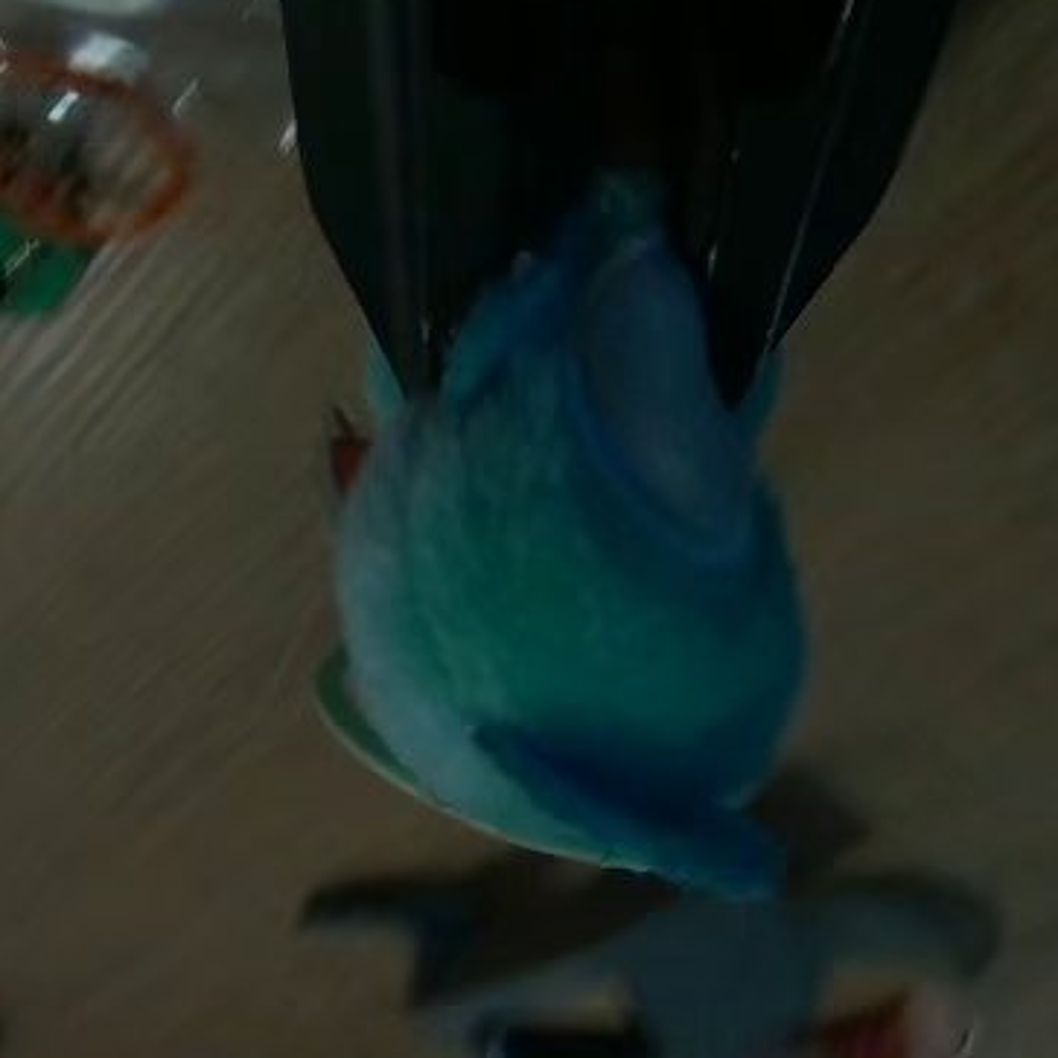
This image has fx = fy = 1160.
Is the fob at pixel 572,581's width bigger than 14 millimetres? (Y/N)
Y
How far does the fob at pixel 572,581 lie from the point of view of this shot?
~70 millimetres
